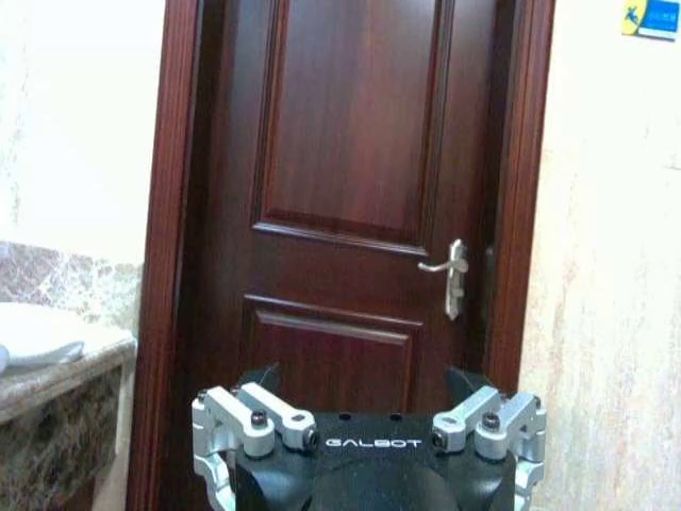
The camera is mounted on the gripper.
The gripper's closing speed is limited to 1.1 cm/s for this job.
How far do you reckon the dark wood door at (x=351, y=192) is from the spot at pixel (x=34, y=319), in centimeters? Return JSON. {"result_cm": 61.2}
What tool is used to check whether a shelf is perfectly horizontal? A spirit level
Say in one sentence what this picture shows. Your gripper is in front of a closed dark wooden door with a silver handle, beside a stone counter.
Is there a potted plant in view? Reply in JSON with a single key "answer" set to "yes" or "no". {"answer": "no"}
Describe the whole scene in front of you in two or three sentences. A closed, dark reddish-brown wooden door with raised panels and a silver lever handle stands in a matching frame between pale walls. To the left is part of a stone counter with something white on it, and a small yellow and blue sign is on the wall at the upper right. Your black and silver gripper shows at the bottom of the view.
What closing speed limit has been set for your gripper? 1.1 cm/s
